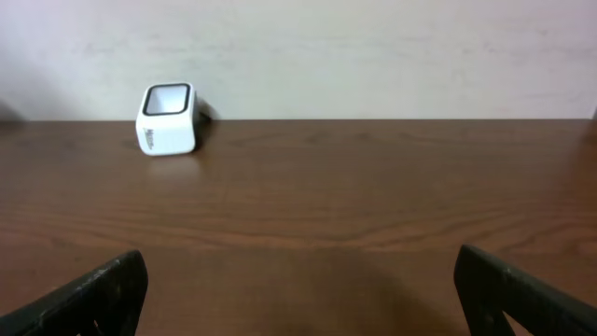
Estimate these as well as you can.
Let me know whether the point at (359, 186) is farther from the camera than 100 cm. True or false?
false
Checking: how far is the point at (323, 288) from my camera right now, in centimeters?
approximately 27 cm
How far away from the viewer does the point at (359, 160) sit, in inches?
approximately 18 in
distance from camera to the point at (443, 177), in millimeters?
approximately 413 mm
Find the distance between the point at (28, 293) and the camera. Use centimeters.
approximately 28 cm
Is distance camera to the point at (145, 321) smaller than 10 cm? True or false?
false
